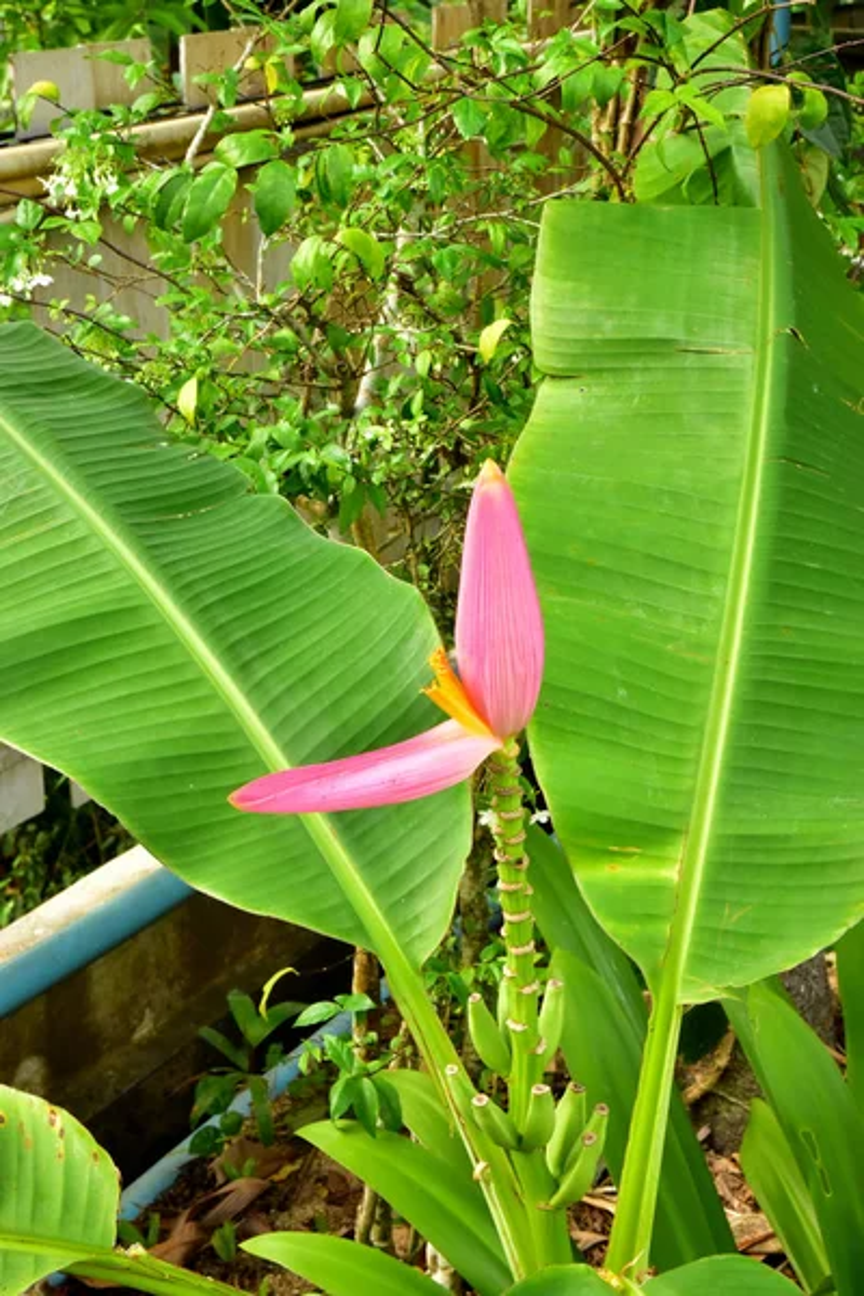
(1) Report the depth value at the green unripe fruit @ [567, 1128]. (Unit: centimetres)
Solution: About 136cm.
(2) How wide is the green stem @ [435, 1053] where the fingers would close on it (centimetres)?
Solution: About 2cm.
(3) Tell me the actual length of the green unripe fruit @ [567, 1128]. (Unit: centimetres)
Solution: About 6cm.
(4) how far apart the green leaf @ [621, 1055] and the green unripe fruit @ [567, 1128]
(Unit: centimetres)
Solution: About 27cm.
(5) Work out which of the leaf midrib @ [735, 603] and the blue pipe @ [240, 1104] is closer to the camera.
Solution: The leaf midrib.
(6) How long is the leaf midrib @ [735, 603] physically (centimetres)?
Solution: About 57cm.
